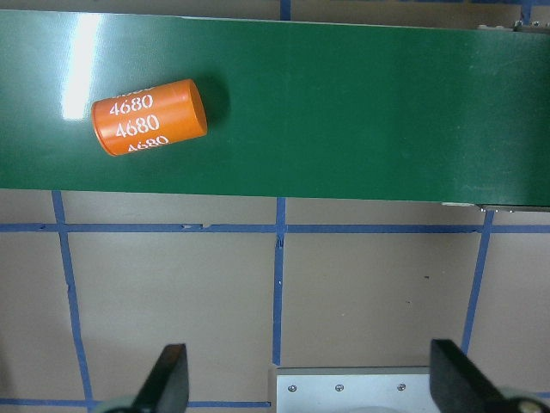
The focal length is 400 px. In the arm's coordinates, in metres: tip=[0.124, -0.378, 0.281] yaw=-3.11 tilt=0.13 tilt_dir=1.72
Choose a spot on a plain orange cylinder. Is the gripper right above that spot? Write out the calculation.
Plain orange cylinder: at (155, 116)
Where the gripper would land: (283, 195)
Error right in the image ≈ -0.101 m
Error up in the image ≈ 0.090 m
Image right, in the arm's axes = (cos(yaw), sin(yaw)) = (cos(-3.11), sin(-3.11)) = (-1.000, -0.032)
Image up, in the arm's axes = (-sin(yaw), cos(yaw)) = (0.032, -1.000)
Move = error right × image right + error up × image up = -0.101 × (-1.000, -0.032) + 0.090 × (0.032, -1.000) = (0.104, -0.087) m
Goal = tip + move = (0.124, -0.378) + (0.104, -0.087) = (0.228, -0.465) m
Distance to move = √(0.104² + (-0.087)²) = 0.136 m
Lined up (within 0.02 m)? 0.136 ≥ 0.02, so no
